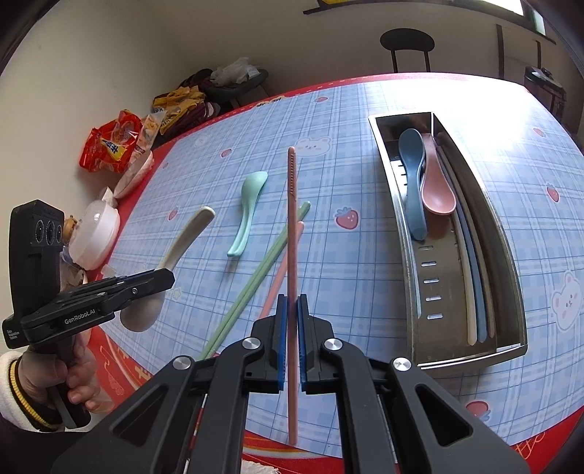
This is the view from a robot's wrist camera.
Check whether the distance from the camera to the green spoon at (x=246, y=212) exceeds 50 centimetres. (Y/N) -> N
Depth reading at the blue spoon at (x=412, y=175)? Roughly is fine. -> 20 centimetres
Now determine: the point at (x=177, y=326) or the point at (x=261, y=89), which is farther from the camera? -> the point at (x=261, y=89)
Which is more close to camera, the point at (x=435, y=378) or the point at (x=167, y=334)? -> the point at (x=435, y=378)
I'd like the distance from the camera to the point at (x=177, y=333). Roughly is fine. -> 24 centimetres
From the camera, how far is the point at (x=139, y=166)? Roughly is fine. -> 64 centimetres
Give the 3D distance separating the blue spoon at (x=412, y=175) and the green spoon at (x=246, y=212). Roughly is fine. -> 21 centimetres
